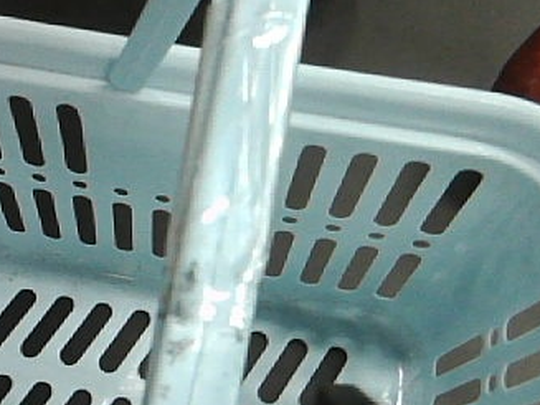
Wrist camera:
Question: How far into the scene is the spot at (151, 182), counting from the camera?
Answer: roughly 300 mm

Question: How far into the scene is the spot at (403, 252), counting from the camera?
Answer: roughly 321 mm

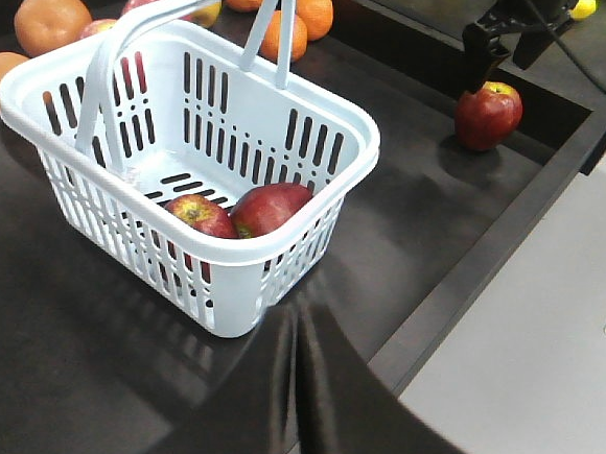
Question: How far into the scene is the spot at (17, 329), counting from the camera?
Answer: roughly 425 mm

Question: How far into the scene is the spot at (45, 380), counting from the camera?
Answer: roughly 400 mm

